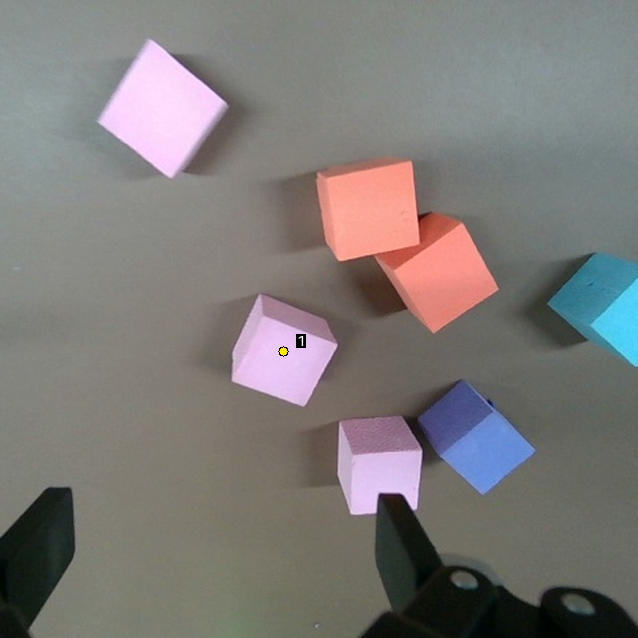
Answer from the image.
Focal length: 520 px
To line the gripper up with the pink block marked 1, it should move 3 centimeters right and 2 centimeters up.
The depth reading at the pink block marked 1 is 40 centimeters.
